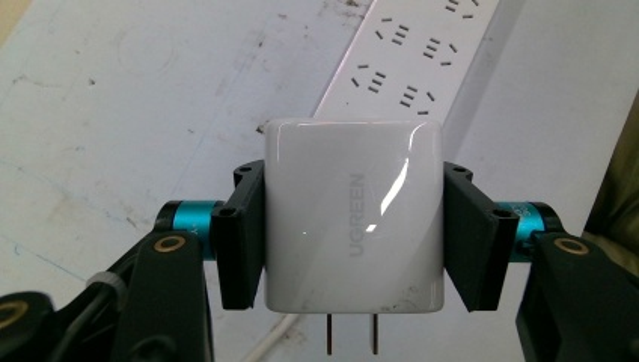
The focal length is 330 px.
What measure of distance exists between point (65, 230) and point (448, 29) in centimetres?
34.0

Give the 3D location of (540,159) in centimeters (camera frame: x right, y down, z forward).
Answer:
(17.4, -1.7, 25.6)

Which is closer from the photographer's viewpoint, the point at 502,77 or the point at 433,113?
the point at 433,113

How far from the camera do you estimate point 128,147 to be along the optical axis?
271 mm

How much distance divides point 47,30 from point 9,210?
160mm

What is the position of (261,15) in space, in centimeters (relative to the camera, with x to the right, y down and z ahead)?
(-5.1, -14.4, 28.4)

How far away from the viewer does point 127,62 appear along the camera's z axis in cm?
28.2

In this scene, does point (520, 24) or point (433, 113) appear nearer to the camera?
point (433, 113)

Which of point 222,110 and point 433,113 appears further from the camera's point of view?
point 222,110

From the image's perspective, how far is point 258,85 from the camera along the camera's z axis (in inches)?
10.81

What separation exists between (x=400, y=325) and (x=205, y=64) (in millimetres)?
263

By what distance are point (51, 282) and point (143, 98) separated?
164mm

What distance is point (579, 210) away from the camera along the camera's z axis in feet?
0.82

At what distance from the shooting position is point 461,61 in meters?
0.24

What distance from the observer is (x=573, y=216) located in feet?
0.81

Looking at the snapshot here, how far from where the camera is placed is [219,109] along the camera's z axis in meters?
0.27

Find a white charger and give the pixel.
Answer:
[353,214]

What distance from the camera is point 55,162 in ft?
0.89
